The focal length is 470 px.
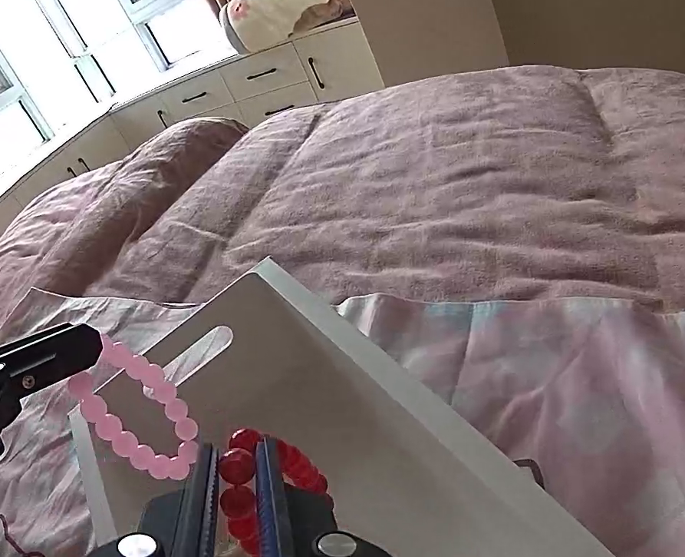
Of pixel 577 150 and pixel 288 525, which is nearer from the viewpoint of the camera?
pixel 288 525

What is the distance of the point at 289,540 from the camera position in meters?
0.078

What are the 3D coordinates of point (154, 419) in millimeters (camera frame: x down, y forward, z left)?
(103, 317, 137)

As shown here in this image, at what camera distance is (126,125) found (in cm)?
209.3

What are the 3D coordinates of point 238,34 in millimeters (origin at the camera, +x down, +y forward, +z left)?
(-945, 1608, 348)

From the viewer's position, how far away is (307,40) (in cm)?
159.4

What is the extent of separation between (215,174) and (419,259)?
437 millimetres

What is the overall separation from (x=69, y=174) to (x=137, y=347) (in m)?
1.792

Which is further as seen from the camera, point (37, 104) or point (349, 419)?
point (37, 104)

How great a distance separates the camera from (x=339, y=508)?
0.274 metres

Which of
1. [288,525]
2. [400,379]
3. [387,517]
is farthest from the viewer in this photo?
[387,517]

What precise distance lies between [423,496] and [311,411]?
113mm

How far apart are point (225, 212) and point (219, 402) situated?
35.4 cm

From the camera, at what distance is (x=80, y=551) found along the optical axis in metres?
0.286

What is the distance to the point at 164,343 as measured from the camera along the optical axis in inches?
12.16

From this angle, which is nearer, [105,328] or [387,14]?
[105,328]

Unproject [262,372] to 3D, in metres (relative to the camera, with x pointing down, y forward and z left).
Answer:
(0.074, 0.360, 0.062)

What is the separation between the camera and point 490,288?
371mm

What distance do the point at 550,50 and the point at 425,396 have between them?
1.278 meters

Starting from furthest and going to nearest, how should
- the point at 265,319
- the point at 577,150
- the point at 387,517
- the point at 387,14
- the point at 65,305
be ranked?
1. the point at 387,14
2. the point at 65,305
3. the point at 577,150
4. the point at 265,319
5. the point at 387,517

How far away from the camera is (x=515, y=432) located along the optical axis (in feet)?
0.881

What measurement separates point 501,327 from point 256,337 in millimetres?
183

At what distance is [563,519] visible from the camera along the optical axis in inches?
5.71
